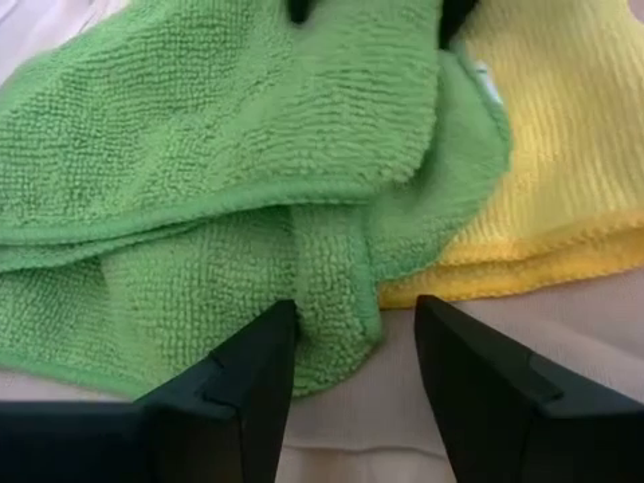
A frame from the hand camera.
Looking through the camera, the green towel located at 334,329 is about 0.118 metres away.
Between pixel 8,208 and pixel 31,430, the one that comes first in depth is pixel 31,430.
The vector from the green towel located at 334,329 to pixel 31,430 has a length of 0.089 metres.
